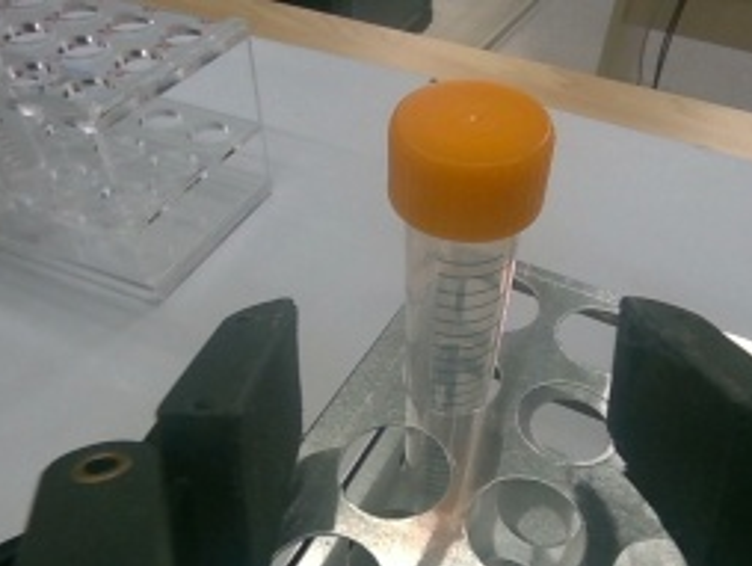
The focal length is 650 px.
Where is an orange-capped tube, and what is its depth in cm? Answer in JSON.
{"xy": [469, 128], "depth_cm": 7.8}
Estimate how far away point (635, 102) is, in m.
0.405
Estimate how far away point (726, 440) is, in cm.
7.3
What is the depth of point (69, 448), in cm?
19.4
